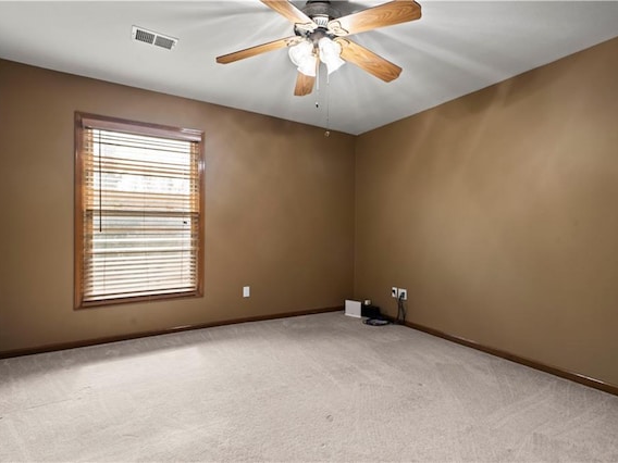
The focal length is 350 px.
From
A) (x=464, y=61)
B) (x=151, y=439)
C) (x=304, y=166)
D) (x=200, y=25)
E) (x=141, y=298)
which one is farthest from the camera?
(x=304, y=166)

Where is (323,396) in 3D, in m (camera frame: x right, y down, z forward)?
(0.10, 1.11, 2.34)

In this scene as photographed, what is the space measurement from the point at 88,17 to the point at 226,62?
0.94m

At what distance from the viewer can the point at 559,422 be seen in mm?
2073

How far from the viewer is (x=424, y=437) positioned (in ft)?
6.22

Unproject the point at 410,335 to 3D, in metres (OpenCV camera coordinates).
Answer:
(1.09, 1.11, 3.73)

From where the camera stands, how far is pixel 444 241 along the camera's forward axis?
371cm

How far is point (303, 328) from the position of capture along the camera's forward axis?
155 inches

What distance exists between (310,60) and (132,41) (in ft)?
4.48

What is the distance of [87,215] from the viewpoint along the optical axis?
3.22m

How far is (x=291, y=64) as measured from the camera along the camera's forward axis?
2872 mm

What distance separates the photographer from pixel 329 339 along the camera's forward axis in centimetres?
355

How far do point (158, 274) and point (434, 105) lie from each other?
11.3 ft

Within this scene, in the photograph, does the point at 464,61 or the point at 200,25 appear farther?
the point at 464,61

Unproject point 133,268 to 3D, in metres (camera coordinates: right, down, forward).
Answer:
(-1.75, 0.37, 3.45)

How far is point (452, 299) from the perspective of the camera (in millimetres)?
3597

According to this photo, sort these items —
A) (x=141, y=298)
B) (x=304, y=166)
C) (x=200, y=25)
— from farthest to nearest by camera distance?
(x=304, y=166), (x=141, y=298), (x=200, y=25)

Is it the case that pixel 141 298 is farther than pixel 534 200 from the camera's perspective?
Yes

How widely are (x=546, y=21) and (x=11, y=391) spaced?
4298 millimetres

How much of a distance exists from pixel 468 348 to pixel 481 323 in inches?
10.9

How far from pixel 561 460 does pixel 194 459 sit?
1.81 metres

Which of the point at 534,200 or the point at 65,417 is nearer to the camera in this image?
the point at 65,417

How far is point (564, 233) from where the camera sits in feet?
8.95
